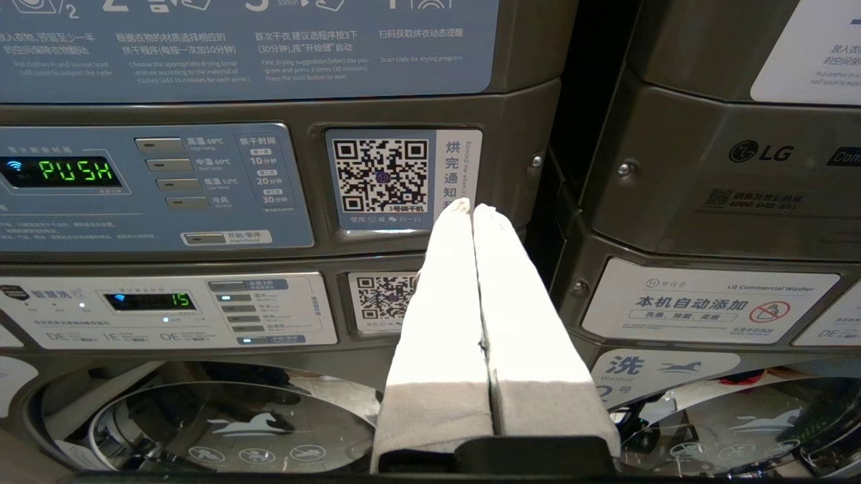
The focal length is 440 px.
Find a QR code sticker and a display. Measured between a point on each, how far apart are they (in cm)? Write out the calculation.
QR code sticker: at (381, 165), depth ≈ 29.4 cm
Display: at (177, 300), depth ≈ 37.6 cm
Gap across the image ≈ 20.8 cm
Depth gap = 37.6 - 29.4 = 8.2 cm
Distance = sqrt(gap across the image^2 + depth gap^2) = sqrt(20.8^2 + 8.2^2) = 22.4 cm
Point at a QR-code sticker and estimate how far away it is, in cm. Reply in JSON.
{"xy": [381, 290], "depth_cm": 38.5}
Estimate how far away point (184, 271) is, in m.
0.350
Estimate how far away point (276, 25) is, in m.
0.225
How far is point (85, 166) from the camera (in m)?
0.279
